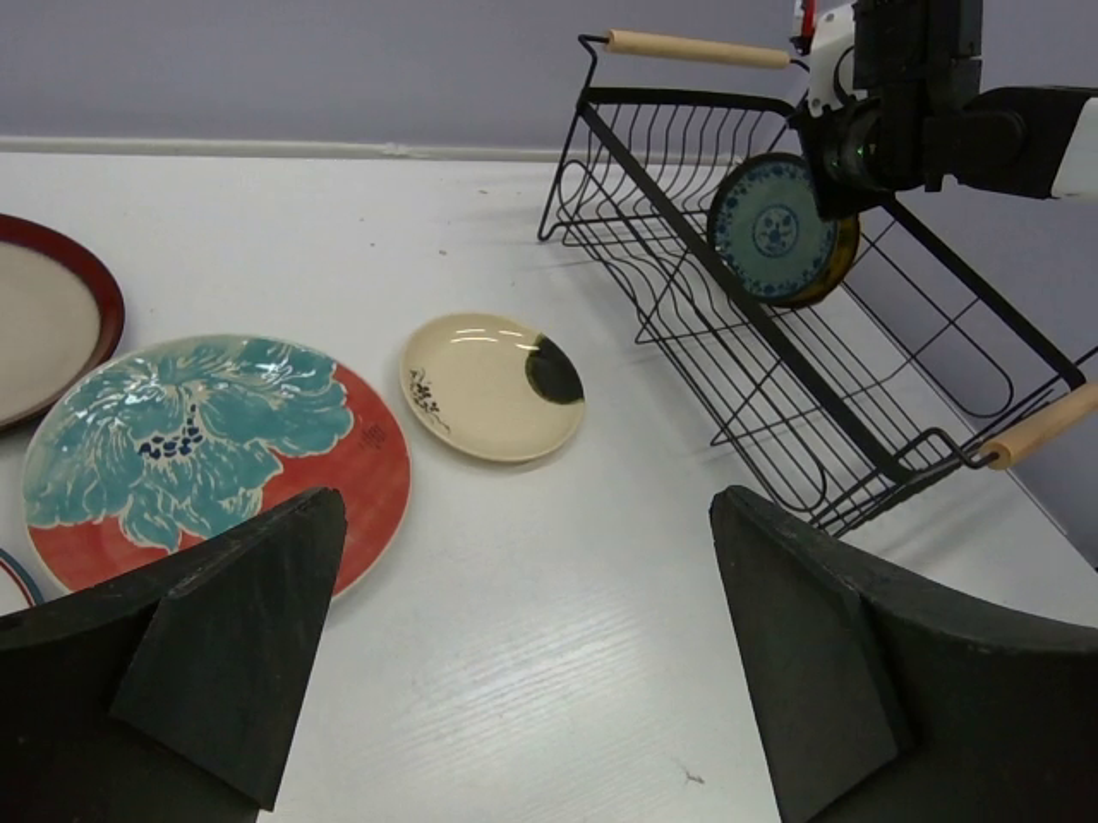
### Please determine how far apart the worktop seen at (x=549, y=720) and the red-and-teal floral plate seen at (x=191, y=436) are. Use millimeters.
About 285 mm.

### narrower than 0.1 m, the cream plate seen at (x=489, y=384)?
Nope.

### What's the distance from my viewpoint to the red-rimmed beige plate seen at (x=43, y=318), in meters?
About 0.438 m.

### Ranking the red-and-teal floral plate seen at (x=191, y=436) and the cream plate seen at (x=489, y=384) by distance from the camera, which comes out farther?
The cream plate.

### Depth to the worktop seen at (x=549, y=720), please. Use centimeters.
About 40.3 cm.

